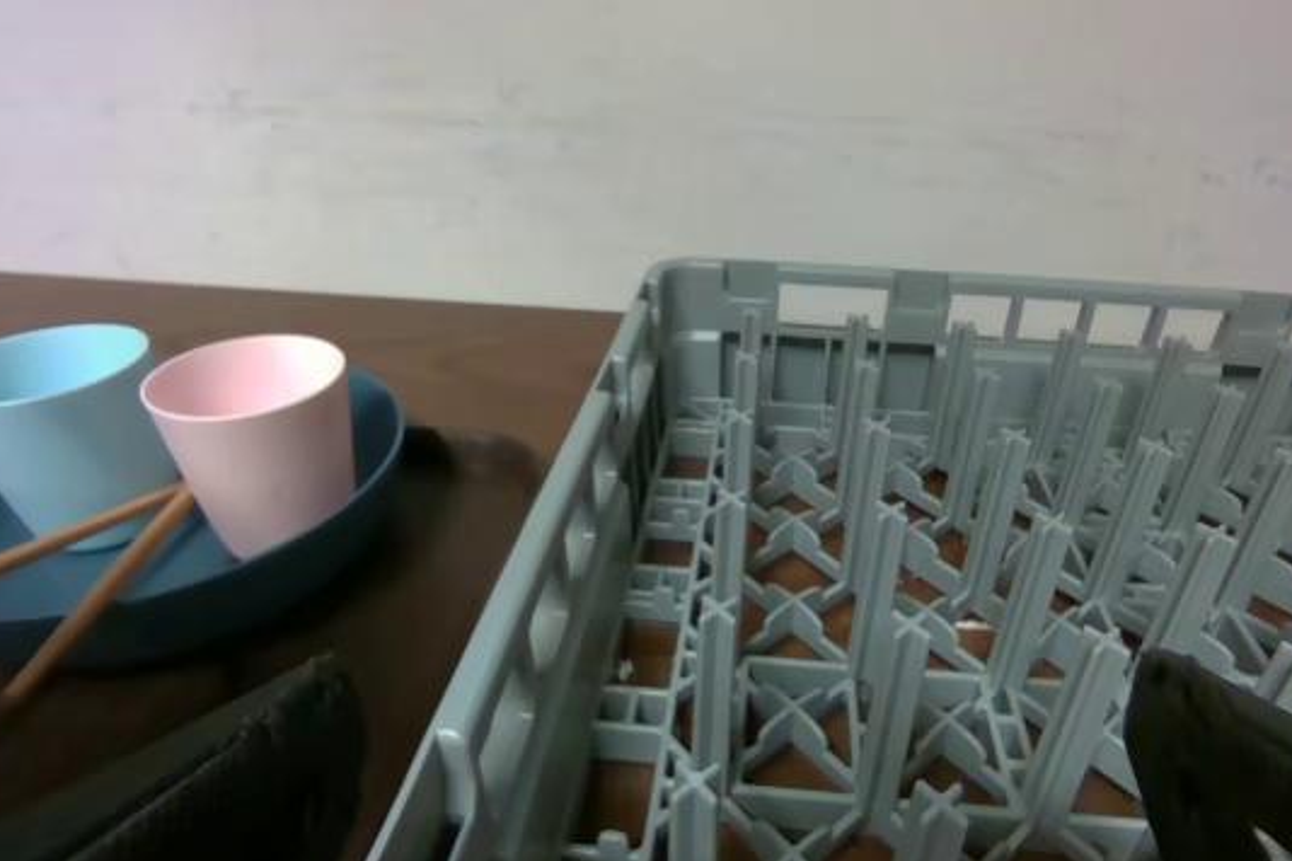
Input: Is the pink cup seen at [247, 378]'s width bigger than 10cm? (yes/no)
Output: no
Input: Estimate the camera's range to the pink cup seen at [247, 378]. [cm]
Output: 34.0
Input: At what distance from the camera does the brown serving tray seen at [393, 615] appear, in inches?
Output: 12.9
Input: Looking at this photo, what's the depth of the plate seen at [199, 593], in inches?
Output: 10.9
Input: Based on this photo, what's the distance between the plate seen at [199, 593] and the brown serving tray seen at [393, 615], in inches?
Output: 2.9
